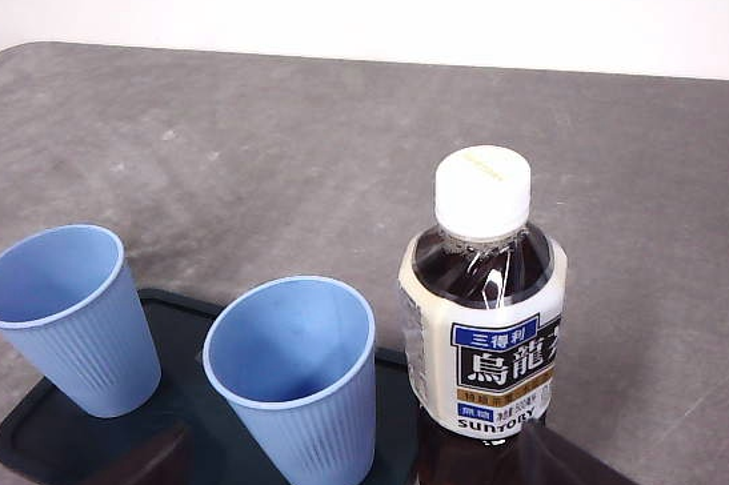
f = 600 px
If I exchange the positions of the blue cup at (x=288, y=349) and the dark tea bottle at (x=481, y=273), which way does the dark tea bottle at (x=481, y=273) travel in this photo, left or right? Left
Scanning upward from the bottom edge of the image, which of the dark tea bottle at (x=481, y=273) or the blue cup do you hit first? The blue cup
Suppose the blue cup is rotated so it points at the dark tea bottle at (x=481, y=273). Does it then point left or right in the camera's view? Right
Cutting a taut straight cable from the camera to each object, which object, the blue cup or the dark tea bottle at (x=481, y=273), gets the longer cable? The blue cup
